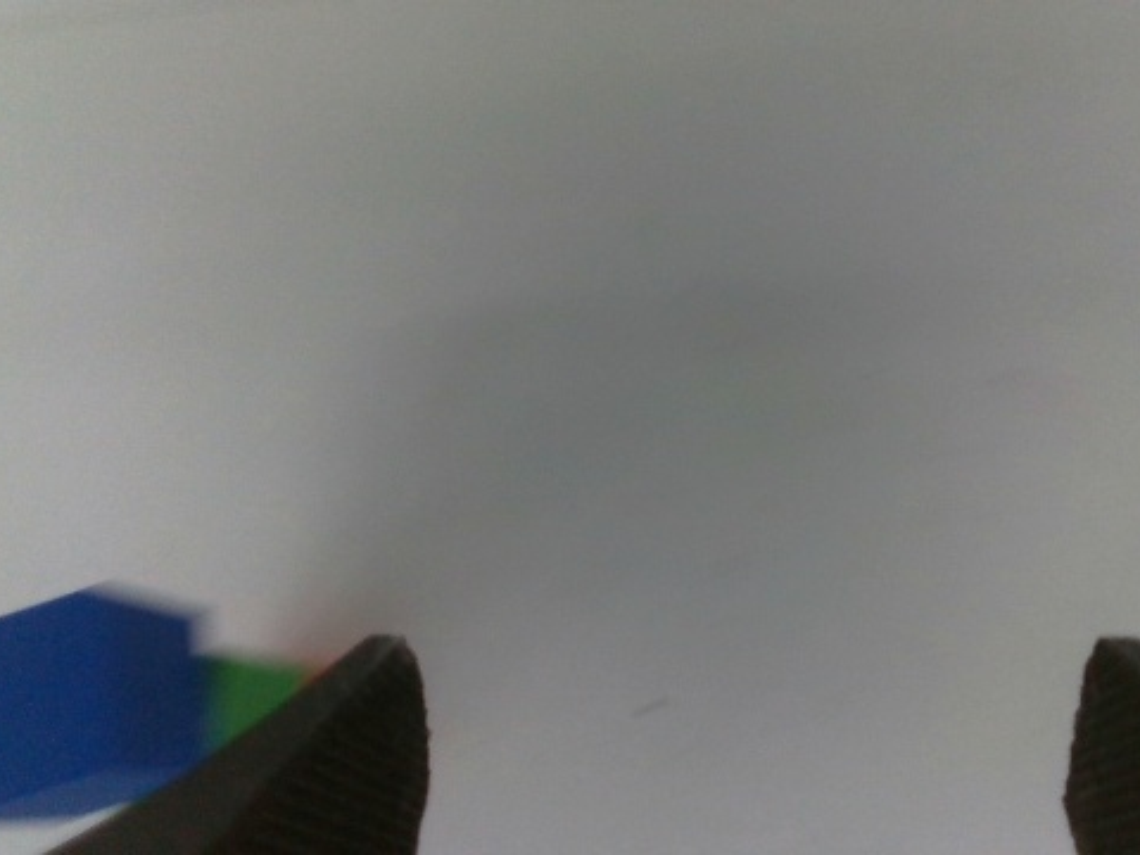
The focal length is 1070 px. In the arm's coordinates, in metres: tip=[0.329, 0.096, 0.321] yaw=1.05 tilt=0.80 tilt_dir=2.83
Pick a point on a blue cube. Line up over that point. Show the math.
Blue cube: pixel (70, 678)
Where the gripper would land: below the image
Error right in the image ≈ -0.220 m
Error up in the image ≈ 0.040 m
Image right, in the arm's axes = (cos(yaw), sin(yaw)) = (cos(1.05), sin(1.05)) = (0.498, 0.867)
Image up, in the arm's axes = (-sin(yaw), cos(yaw)) = (-0.867, 0.498)
Move = error right × image right + error up × image up = -0.220 × (0.498, 0.867) + 0.040 × (-0.867, 0.498) = (-0.144, -0.171) m
Goal = tip + move = (0.329, 0.096) + (-0.144, -0.171) = (0.185, -0.075) m
Distance to move = √((-0.144)² + (-0.171)²) = 0.224 m
Already lined up (within 0.02 m)? 0.224 ≥ 0.02, so no
